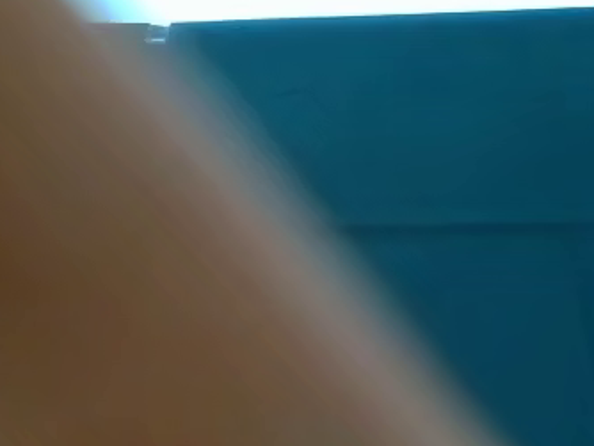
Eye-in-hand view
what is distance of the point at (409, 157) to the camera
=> It's about 87.6 cm away.
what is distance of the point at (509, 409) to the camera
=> It's about 65.6 cm away.
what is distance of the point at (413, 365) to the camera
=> It's about 69.1 cm away.
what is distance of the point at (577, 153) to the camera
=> It's about 86.9 cm away.
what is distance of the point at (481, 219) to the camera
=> It's about 80.8 cm away.
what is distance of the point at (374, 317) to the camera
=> It's about 72.9 cm away.
